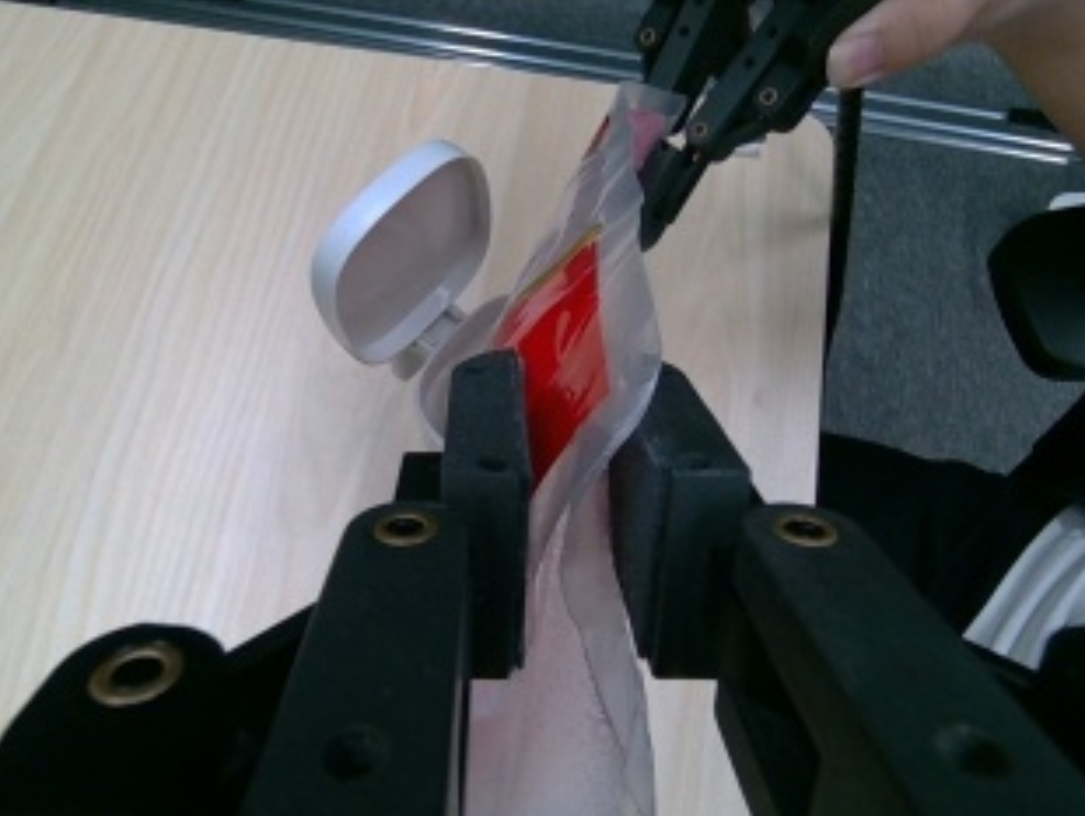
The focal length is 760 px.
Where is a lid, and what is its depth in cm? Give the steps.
Location: (400, 253)
Endpoints: (329, 329), (482, 175)
Apparent size = sqrt((482 - 329)^2 + (329 - 175)^2) = 217 px
Actual size ≈ 7.6 cm
Depth = focal length * actual size / apparent size = 760 * 7.6 / 217 = 26.6 cm
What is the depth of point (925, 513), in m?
0.464
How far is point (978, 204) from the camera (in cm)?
116.8
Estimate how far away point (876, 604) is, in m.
0.066
